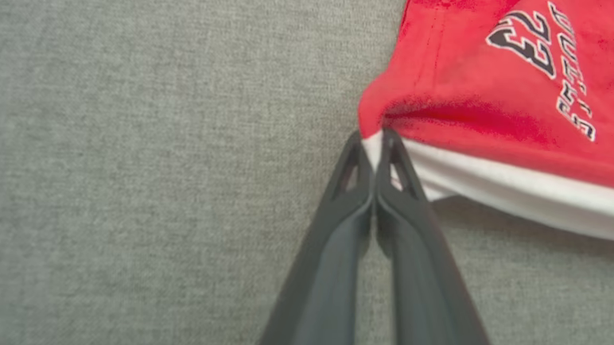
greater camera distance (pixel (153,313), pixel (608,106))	Pixel (608,106).
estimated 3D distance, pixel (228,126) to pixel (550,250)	4.8 inches.
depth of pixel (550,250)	5.2 inches.
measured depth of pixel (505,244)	5.2 inches.
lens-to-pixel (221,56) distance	5.5 inches.
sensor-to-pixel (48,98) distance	5.0 inches.
